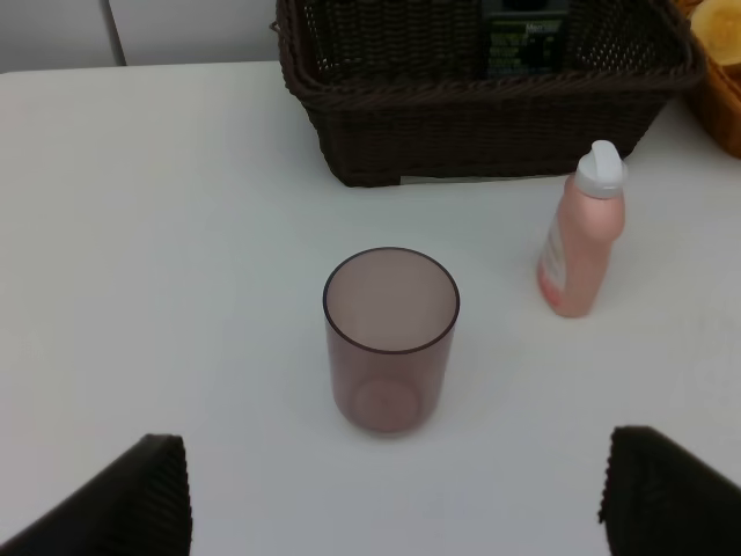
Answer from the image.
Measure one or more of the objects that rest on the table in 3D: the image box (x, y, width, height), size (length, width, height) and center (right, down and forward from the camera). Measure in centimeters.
translucent brown cup: [323, 248, 137, 185]; [6.9, 6.7, 9.9]; [0.9, 4.2, 39.2] cm
pink plastic bottle: [537, 141, 89, 176]; [4.1, 2.7, 11.5]; [13.1, -2.2, 43.9] cm

